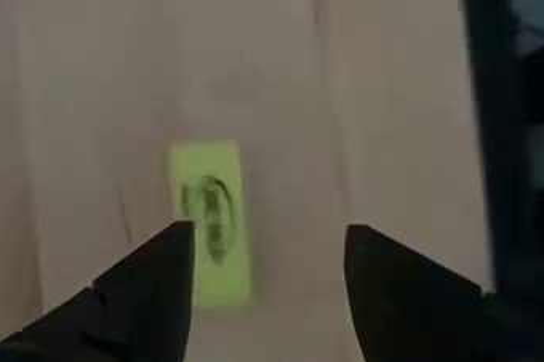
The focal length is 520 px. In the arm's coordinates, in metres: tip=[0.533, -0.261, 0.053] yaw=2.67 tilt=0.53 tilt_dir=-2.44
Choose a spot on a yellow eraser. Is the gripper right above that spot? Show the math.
Yellow eraser: at (208, 225)
Where the gripper would land: (226, 247)
Gap right in the picture ≈ -0.006 m
Gap up in the picture ≈ 0.007 m
Picture right, in the arm's axes = (cos(yaw), sin(yaw)) = (cos(2.67), sin(2.67)) = (-0.891, 0.454)
Picture up, in the arm's axes = (-sin(yaw), cos(yaw)) = (-0.454, -0.891)
Move = gap right × picture right + gap up × picture up = -0.006 × (-0.891, 0.454) + 0.007 × (-0.454, -0.891) = (0.002, -0.009) m
Target = tip + move = (0.533, -0.261) + (0.002, -0.009) = (0.535, -0.270) m
Length of the move = √(0.002² + (-0.009)²) = 0.009 m
Lined up (within 0.02 m)? 0.009 < 0.02, so yes
